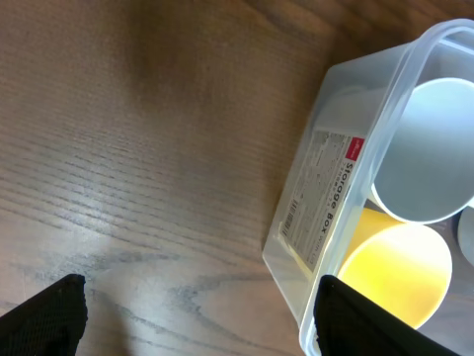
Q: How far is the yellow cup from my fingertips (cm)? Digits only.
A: 17.0
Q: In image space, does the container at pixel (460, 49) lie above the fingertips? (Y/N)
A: Y
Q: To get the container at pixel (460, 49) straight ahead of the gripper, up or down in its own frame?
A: up
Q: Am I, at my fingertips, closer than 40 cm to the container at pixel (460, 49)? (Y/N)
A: Y
